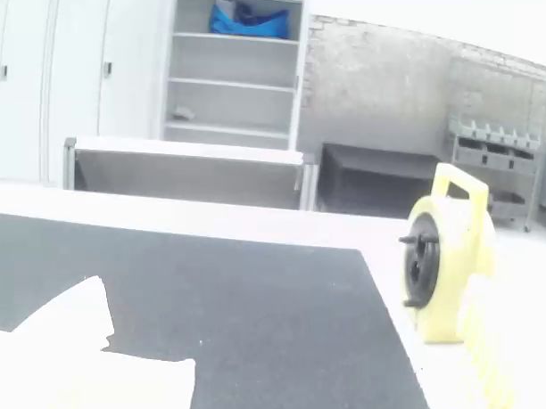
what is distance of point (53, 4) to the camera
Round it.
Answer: 3.2 meters
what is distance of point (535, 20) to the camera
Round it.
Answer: 3.7 meters
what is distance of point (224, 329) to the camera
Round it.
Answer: 0.6 meters
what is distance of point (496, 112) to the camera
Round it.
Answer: 3.9 meters
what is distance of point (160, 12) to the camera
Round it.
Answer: 3.3 meters
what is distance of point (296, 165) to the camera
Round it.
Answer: 1.5 meters
